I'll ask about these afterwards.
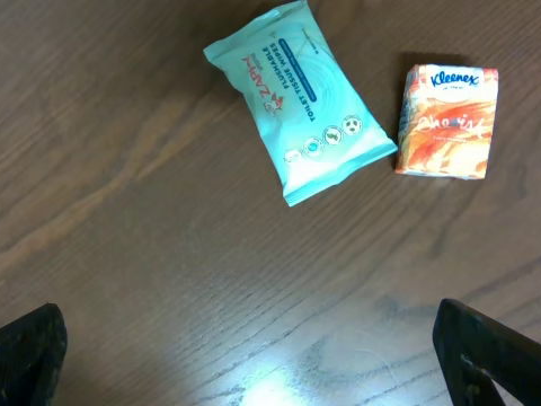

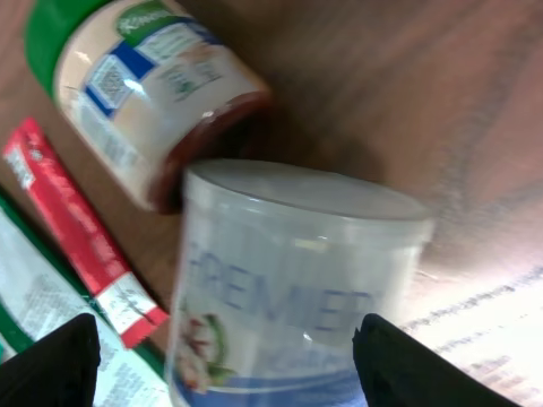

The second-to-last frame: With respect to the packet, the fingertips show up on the left side of the frame.
